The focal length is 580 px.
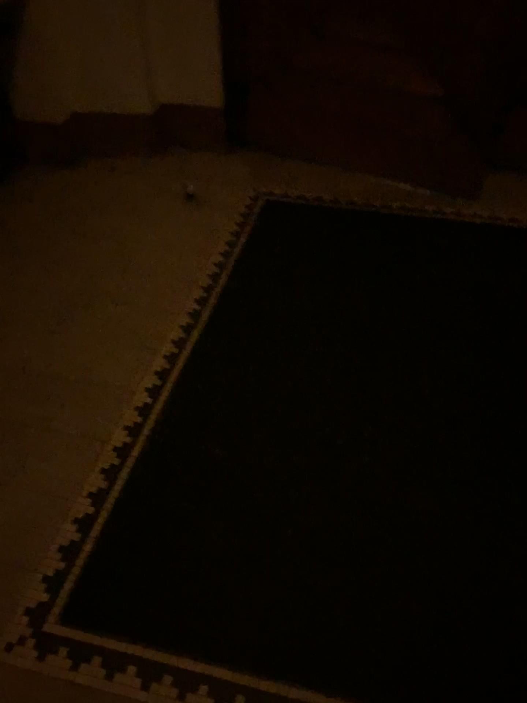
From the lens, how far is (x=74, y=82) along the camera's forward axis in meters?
2.82

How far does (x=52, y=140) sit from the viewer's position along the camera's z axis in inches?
115

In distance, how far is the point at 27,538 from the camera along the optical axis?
1461 mm

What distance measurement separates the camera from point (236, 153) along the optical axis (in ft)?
9.95

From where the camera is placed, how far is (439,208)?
262cm

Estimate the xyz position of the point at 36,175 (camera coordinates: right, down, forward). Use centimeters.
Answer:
(-112, -83, 287)

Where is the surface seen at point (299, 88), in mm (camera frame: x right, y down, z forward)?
(176, -1224, 2771)

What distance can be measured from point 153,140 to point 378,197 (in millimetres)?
1221

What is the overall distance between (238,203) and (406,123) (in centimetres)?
83

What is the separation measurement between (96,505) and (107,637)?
0.34 metres

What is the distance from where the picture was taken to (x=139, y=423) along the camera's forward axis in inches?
68.1

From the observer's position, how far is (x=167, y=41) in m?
2.81

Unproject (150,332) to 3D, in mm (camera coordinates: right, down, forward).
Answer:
(-388, -41, 2021)

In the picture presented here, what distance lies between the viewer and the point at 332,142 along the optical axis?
9.31ft

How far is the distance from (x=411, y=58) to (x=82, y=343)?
5.81ft

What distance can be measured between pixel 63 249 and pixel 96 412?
93cm

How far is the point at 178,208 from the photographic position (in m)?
2.63
